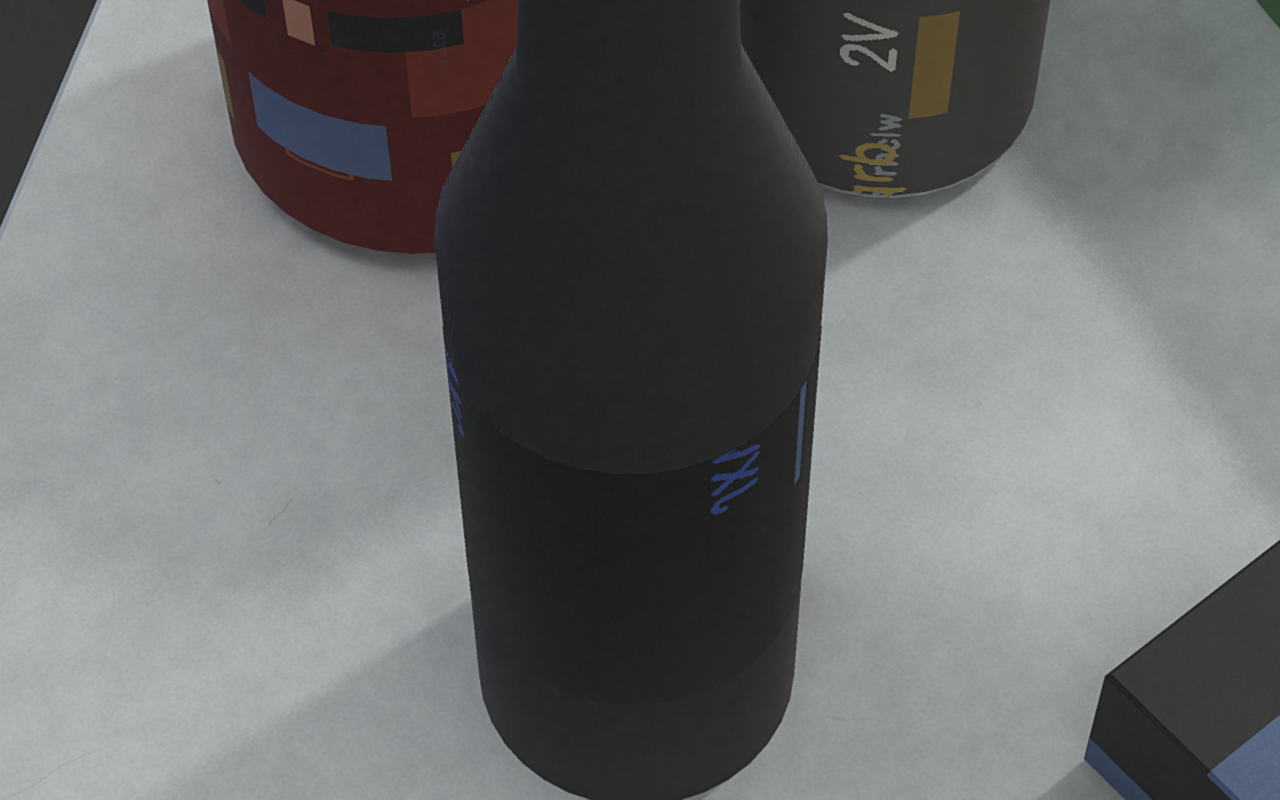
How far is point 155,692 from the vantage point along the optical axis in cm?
57.8

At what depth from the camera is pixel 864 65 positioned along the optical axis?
1.975 feet

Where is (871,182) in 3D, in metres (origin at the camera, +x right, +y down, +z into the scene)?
(0.048, -0.045, 0.632)

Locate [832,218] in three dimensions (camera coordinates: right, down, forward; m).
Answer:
(0.040, -0.038, 0.639)

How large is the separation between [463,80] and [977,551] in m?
0.135

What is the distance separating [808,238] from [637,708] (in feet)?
0.368

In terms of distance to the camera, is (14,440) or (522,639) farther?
(14,440)

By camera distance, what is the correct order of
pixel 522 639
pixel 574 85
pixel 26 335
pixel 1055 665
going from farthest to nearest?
pixel 26 335
pixel 1055 665
pixel 522 639
pixel 574 85

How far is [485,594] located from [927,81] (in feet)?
0.490

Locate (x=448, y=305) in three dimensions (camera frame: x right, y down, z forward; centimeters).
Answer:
(-2.9, -1.4, 46.3)

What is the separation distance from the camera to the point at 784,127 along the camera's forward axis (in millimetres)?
453

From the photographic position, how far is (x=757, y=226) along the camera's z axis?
44.2 centimetres

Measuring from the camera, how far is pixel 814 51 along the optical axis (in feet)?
1.983

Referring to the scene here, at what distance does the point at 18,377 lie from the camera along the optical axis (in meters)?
0.618

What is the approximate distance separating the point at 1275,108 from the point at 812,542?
14.9 cm

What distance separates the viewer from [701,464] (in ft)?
1.540

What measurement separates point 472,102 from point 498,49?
1.4 centimetres

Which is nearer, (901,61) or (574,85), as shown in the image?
(574,85)

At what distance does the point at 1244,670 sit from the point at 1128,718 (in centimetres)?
2.2

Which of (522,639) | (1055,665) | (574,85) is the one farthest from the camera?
(1055,665)

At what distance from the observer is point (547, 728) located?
0.548m

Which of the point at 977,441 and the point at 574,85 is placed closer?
the point at 574,85

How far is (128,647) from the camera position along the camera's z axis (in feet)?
1.913
